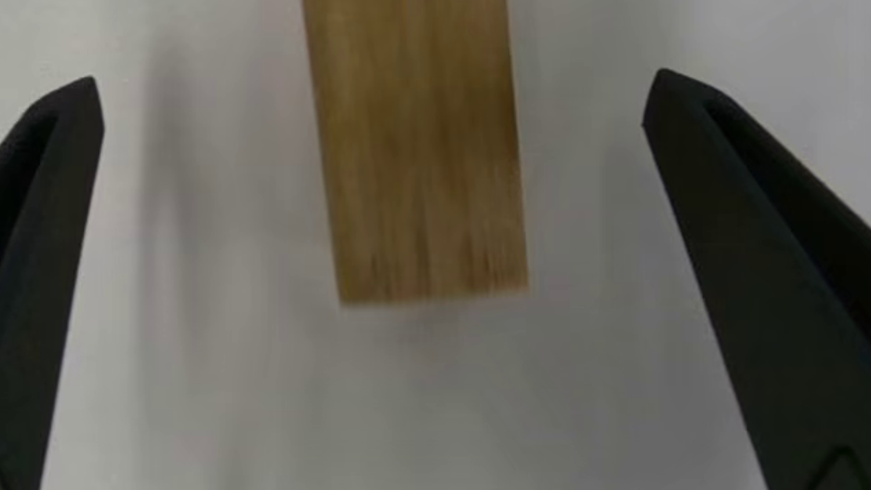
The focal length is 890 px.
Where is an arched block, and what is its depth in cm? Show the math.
Location: (410, 97)
Edge pixels: (314, 111), (513, 88)
Apparent span = sqrt((513 - 314)^2 + (111 - 88)^2) = 200 px
Actual span: about 2.7 cm
Distance = focal length * actual span / apparent span = 890 * 2.7 / 200 = 12.0 cm
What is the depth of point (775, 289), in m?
0.092
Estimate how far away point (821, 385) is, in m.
0.083
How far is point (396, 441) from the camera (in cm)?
17.0
